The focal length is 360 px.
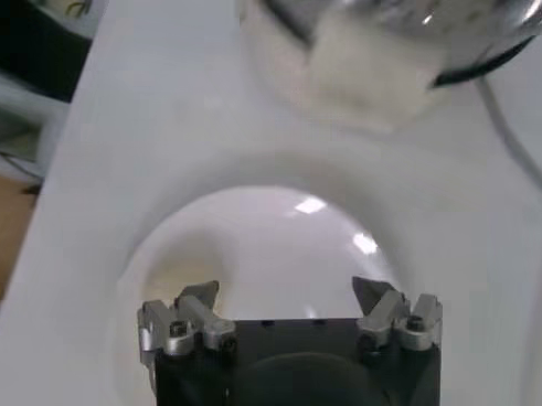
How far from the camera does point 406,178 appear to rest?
17.14 inches

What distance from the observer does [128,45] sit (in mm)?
425

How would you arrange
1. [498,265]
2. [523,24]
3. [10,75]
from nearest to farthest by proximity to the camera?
1. [523,24]
2. [498,265]
3. [10,75]

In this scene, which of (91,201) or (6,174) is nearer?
(91,201)

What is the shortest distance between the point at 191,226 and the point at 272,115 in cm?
16.0

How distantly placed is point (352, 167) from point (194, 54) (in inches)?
8.99

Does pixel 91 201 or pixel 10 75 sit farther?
pixel 10 75

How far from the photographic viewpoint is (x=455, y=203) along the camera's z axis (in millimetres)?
437

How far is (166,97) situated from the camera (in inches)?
16.65

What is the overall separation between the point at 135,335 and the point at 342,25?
0.345m

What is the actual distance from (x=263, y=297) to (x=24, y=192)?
1.059 metres

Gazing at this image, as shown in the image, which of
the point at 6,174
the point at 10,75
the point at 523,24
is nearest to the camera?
the point at 523,24

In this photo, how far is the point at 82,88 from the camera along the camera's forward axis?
416mm

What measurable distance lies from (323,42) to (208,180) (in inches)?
8.88

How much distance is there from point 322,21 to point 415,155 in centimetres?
25.9

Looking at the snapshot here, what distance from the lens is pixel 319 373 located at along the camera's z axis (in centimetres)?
13.1

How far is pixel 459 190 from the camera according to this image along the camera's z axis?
43.9cm

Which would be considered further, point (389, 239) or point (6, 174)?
point (6, 174)

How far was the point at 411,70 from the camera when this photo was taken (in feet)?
0.763

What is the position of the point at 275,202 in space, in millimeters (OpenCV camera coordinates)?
(5, 0, 396)

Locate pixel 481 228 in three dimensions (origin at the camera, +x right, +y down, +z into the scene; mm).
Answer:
(257, 32, 436)

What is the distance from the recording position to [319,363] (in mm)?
137

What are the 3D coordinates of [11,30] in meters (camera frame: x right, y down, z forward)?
(-0.542, -0.361, 0.769)
